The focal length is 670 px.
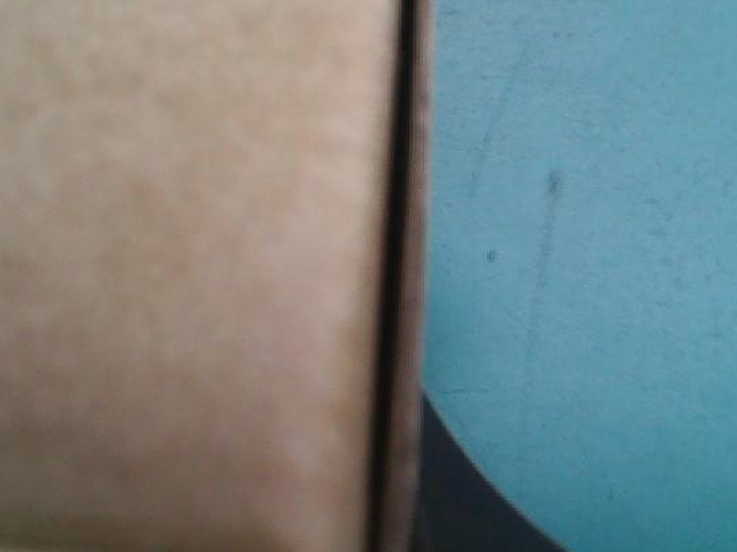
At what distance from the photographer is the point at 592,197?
26.9 centimetres

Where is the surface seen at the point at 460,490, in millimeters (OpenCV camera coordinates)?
(11, 26, 84)

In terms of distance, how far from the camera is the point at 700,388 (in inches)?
10.66

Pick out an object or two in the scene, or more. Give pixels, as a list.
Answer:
- board [157,254]

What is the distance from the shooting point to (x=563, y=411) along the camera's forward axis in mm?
271

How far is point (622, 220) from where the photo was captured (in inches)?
10.60

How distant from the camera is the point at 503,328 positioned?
270 millimetres

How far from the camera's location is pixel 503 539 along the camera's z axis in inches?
2.90

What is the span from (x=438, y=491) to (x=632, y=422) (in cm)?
21.2

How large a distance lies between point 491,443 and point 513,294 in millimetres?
60

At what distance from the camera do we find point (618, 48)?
0.269 meters

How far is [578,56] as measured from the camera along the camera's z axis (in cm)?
26.8

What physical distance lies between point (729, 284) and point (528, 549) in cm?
23.6

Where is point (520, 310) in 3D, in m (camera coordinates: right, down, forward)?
(0.060, 0.014, 0.270)

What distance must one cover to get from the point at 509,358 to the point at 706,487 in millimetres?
92
